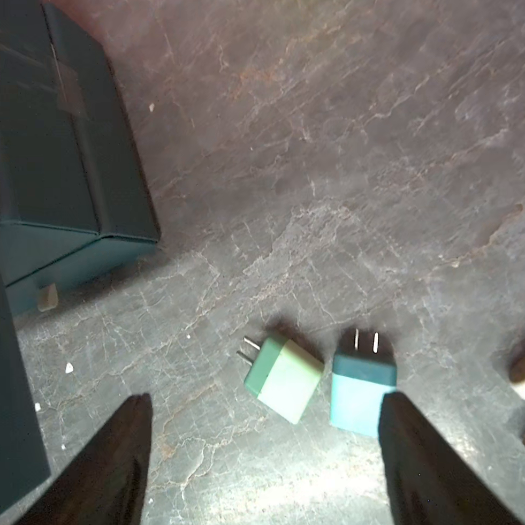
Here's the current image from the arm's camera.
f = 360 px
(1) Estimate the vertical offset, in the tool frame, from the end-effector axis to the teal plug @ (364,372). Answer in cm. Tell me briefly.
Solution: Go 10.6 centimeters down.
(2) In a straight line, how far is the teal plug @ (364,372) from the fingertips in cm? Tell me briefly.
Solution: 16.4 centimeters from the fingertips.
